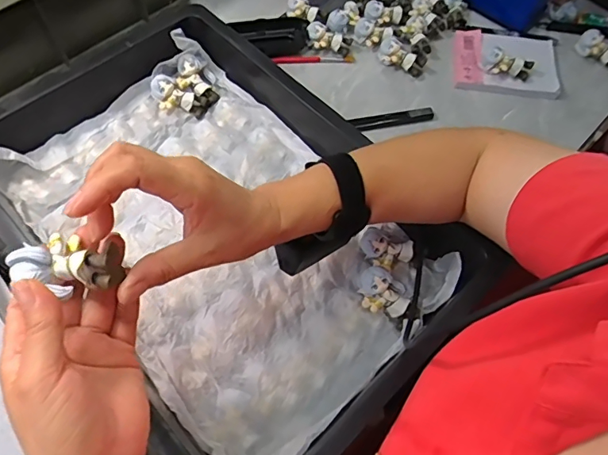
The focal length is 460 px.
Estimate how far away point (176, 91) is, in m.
0.53
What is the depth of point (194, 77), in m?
0.54
